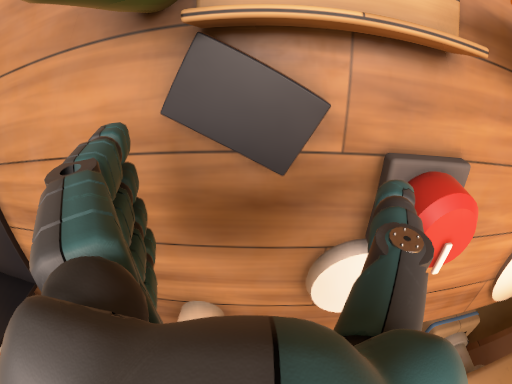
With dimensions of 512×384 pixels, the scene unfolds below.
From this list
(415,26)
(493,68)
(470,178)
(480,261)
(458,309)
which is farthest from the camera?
(458,309)

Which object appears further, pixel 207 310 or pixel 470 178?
pixel 207 310

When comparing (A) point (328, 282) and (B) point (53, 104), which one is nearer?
(B) point (53, 104)

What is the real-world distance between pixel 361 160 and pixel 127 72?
0.241m

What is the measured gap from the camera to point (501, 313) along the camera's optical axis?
3.091ft

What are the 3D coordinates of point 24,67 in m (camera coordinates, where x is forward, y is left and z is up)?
(0.194, 0.265, 0.142)

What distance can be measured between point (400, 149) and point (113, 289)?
26.8 centimetres

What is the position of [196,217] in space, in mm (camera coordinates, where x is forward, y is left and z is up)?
(287, 66, -28)

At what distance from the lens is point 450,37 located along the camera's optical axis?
133 mm

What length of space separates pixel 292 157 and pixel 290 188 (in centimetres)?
5.3

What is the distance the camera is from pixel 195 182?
265 millimetres

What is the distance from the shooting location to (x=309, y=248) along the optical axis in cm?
30.6

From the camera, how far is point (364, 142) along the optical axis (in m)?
0.237

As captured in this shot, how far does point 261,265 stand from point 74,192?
0.277 metres

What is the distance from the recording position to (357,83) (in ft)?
0.685

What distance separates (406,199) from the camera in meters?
0.144

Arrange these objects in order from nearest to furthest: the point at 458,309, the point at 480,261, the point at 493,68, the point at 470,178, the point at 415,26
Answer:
the point at 415,26, the point at 493,68, the point at 470,178, the point at 480,261, the point at 458,309

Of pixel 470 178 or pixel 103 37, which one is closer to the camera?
pixel 103 37

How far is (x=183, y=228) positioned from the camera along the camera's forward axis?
0.971 ft

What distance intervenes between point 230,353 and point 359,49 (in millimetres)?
238

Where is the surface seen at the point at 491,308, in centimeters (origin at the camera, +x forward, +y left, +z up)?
(99.4, -138.0, -68.3)

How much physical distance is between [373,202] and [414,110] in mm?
109

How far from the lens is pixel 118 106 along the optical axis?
0.735 ft
